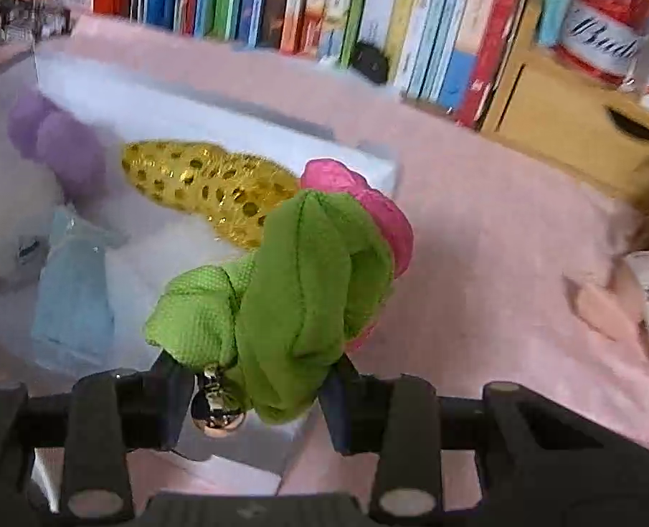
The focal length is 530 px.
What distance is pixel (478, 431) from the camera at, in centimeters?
9.0 centimeters.

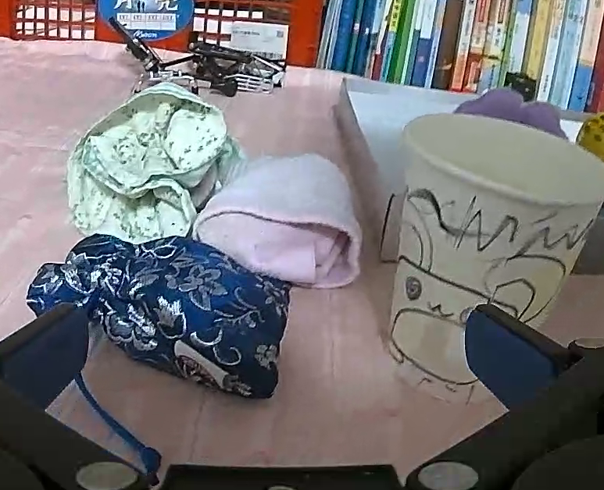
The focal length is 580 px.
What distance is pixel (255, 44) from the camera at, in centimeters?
57.3 centimeters.

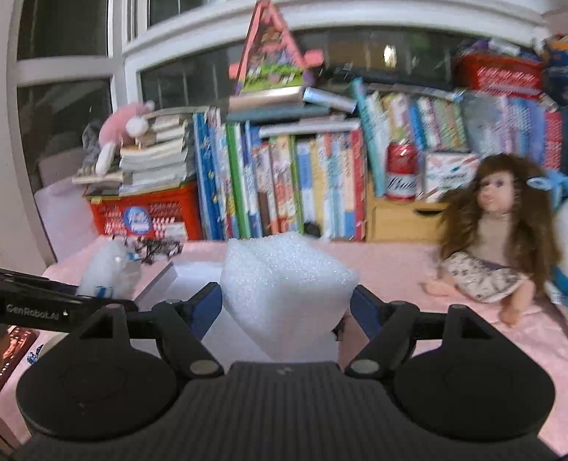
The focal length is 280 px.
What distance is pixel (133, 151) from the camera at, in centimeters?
54.9 centimeters.

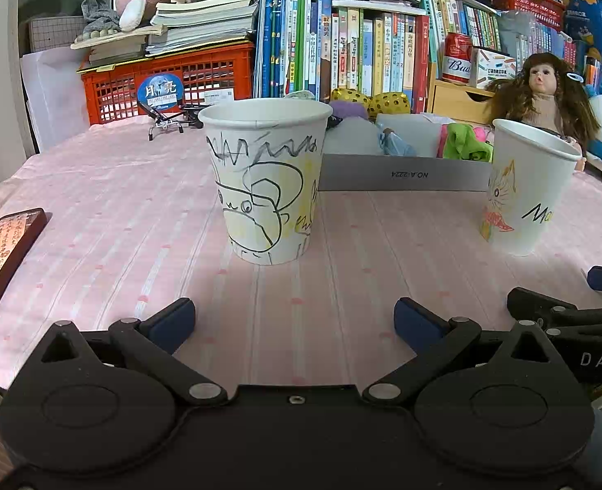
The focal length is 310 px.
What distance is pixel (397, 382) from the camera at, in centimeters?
6.4 centimeters.

